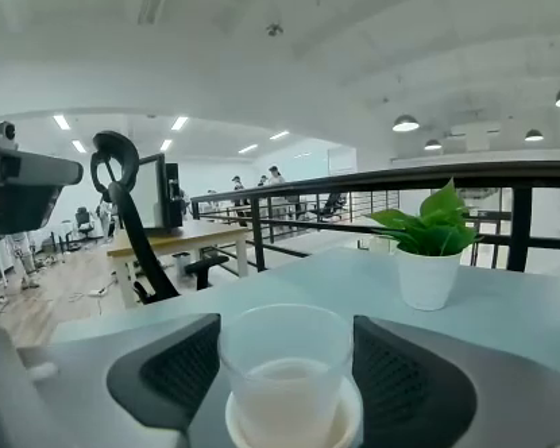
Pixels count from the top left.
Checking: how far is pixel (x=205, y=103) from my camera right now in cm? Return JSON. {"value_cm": 274}
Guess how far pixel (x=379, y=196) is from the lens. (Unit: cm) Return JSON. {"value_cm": 647}
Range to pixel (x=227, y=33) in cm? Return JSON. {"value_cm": 239}
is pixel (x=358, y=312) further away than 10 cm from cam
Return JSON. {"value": true}
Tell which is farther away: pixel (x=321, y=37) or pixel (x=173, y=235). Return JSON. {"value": "pixel (x=321, y=37)"}
